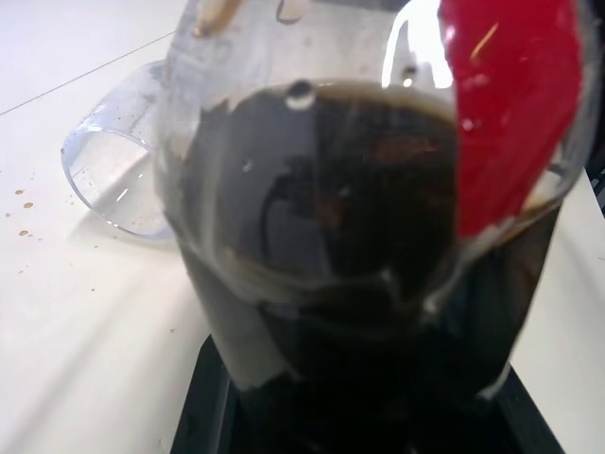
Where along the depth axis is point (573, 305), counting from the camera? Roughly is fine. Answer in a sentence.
It's roughly 16 centimeters from the lens.
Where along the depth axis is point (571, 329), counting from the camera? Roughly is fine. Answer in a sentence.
It's roughly 15 centimeters from the lens.
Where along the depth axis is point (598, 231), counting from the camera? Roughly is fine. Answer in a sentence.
It's roughly 19 centimeters from the lens.
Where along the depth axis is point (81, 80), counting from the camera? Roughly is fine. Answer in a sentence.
It's roughly 28 centimeters from the lens.
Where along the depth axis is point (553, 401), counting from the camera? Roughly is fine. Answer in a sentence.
It's roughly 13 centimeters from the lens.
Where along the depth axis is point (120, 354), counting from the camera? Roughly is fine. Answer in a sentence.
It's roughly 14 centimeters from the lens.
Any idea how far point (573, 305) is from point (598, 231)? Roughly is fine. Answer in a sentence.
They're about 6 centimeters apart.
